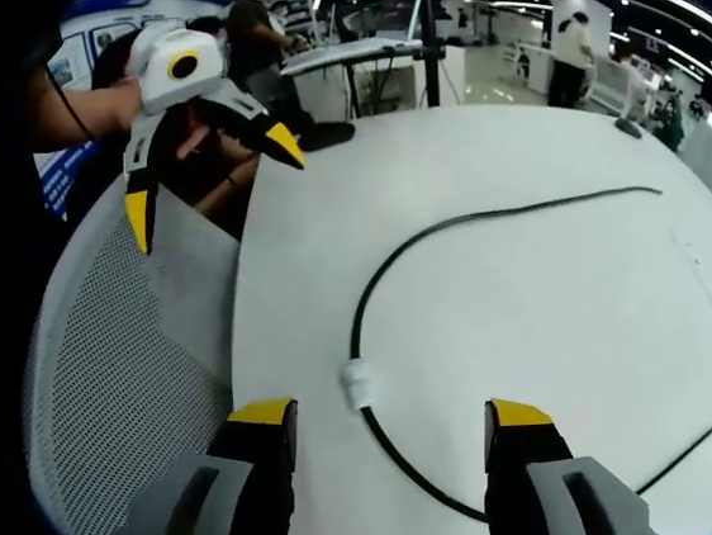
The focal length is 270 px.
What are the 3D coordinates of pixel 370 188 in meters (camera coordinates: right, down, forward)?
(0.017, -0.096, 0.315)

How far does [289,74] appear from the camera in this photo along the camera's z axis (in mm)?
380

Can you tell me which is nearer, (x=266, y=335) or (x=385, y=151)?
(x=266, y=335)

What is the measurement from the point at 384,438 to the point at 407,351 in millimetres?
65

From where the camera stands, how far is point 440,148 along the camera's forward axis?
35.3cm

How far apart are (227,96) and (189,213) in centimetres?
13.7

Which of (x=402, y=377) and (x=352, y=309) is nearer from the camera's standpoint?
(x=402, y=377)

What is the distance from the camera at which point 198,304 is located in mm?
233

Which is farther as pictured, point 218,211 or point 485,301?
point 218,211

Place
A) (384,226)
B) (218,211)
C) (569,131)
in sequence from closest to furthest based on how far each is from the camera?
1. (384,226)
2. (569,131)
3. (218,211)

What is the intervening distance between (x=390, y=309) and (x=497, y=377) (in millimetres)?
97

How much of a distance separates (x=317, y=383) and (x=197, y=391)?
0.12 m

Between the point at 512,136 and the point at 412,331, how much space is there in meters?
0.39

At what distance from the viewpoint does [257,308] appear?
0.766 feet

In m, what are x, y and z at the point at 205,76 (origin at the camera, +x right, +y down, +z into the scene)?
(-0.131, -0.160, 0.157)

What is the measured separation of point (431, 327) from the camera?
0.19 m

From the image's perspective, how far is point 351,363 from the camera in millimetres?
186

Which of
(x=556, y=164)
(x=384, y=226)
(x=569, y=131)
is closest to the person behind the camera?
(x=384, y=226)

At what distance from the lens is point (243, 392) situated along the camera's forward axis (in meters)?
0.18

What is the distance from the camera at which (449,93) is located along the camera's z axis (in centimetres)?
151.5

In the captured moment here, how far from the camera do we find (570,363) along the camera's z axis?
145mm

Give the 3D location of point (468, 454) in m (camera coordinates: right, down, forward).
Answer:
(0.069, 0.120, 0.130)

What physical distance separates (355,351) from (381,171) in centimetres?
23.8
